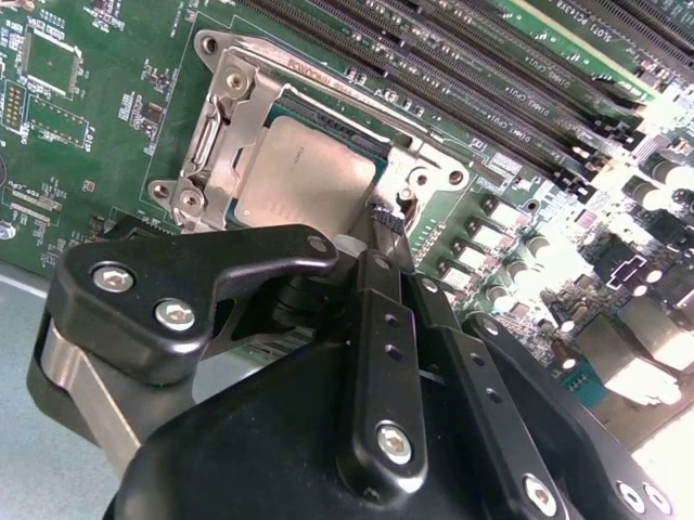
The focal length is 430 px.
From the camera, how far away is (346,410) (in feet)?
0.232

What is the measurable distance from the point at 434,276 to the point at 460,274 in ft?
0.036

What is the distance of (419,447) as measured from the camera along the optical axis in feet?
0.217

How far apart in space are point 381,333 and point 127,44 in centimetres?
12.4

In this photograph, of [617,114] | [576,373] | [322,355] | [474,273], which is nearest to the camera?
[322,355]

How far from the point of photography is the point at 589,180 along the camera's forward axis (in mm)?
141

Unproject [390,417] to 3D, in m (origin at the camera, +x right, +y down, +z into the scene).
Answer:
(0.007, 0.026, 0.069)

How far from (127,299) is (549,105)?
0.136 m

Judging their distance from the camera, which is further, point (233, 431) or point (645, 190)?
point (645, 190)

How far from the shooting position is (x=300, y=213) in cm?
15.5

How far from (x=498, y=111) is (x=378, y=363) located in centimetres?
10.2

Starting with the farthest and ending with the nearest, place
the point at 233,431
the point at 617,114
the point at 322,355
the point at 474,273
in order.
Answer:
the point at 474,273
the point at 617,114
the point at 322,355
the point at 233,431

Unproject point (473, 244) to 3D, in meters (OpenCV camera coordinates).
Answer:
(0.049, -0.005, 0.165)

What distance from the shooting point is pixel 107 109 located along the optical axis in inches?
5.79

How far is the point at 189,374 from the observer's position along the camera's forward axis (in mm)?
74

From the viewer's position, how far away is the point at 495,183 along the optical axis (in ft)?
0.514

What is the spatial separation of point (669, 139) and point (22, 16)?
8.55 inches

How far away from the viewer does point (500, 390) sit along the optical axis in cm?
8.8

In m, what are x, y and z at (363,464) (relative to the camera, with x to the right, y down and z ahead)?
(0.003, 0.030, 0.061)

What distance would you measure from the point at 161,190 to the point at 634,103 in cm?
16.3

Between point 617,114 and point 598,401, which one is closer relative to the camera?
point 617,114

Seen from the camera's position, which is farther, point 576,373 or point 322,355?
point 576,373

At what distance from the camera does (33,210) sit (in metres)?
0.167
